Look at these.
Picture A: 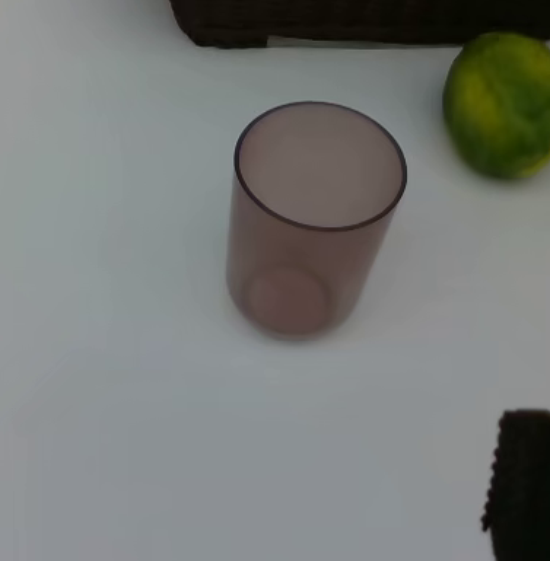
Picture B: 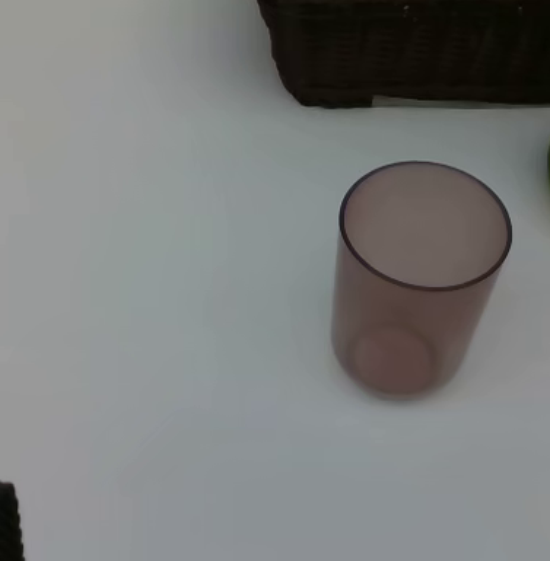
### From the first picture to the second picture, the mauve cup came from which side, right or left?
Left

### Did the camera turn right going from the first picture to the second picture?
No

